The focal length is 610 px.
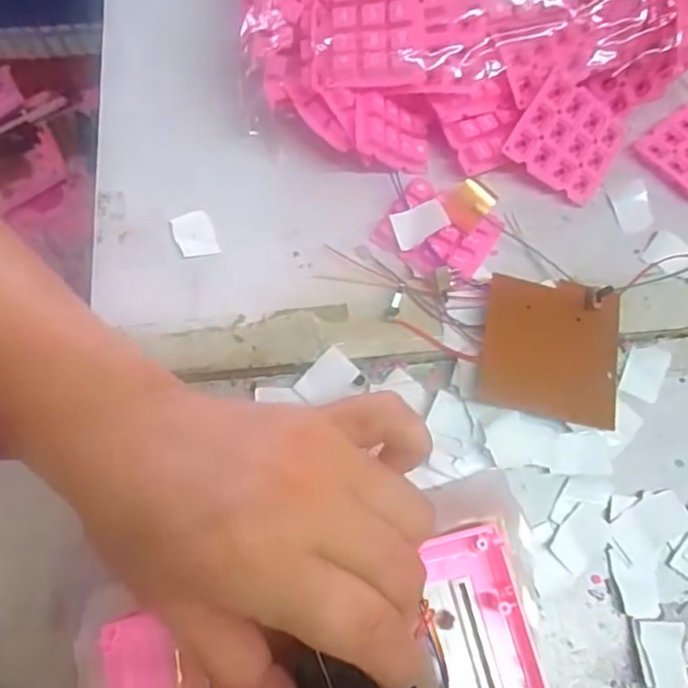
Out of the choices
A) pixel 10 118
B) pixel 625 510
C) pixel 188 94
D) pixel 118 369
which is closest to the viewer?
pixel 118 369

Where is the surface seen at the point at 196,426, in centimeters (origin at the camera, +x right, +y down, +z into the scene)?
(-5.0, 2.8, 20.7)

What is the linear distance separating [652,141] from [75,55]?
1046 millimetres

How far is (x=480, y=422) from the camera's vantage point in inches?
11.79

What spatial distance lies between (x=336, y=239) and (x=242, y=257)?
0.171ft

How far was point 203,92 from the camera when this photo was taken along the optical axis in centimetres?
37.1

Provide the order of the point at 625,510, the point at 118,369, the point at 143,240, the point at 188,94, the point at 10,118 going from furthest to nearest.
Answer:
the point at 10,118
the point at 188,94
the point at 143,240
the point at 625,510
the point at 118,369

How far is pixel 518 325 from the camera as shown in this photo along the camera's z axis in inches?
12.15

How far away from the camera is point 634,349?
0.32m

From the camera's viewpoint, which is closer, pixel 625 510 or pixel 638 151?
pixel 625 510

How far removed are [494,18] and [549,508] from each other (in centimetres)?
24.7

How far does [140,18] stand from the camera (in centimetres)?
39.4

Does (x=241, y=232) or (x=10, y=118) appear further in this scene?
(x=10, y=118)

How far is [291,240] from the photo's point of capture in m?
0.33

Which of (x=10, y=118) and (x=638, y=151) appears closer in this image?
(x=638, y=151)

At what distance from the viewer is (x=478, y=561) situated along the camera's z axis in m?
0.26

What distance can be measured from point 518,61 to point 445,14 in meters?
0.05

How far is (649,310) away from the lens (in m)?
0.32

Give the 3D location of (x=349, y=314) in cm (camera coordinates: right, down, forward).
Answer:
(0.3, -1.5, 31.8)

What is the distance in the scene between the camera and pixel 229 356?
30.9 cm

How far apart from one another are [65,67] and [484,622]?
1.19 m

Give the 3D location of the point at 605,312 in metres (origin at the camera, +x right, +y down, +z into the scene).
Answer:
(0.136, -0.016, 0.315)

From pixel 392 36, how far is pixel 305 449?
22.1 centimetres
